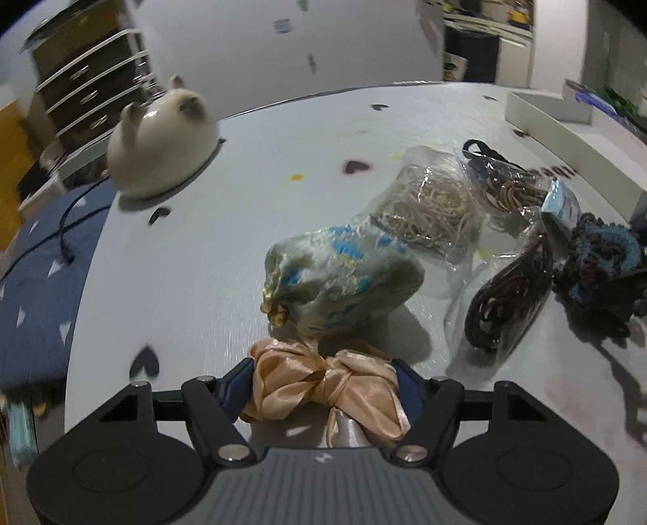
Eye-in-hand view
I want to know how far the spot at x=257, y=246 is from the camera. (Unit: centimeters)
24.0 cm
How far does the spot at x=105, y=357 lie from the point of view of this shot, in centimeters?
19.3 cm
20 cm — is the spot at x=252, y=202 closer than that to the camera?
nope
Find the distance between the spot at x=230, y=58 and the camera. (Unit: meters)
0.767 m
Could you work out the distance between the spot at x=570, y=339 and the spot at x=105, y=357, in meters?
0.352 m
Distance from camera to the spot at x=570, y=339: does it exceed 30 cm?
nope
